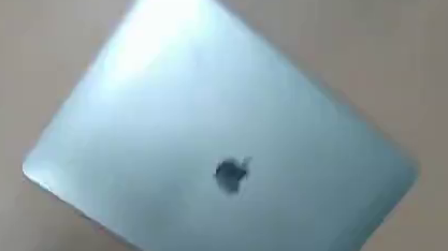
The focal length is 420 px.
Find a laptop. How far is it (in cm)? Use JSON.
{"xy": [192, 143], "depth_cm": 37.6}
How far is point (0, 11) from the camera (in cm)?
34.4
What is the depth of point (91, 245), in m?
0.391
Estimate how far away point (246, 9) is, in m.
0.360
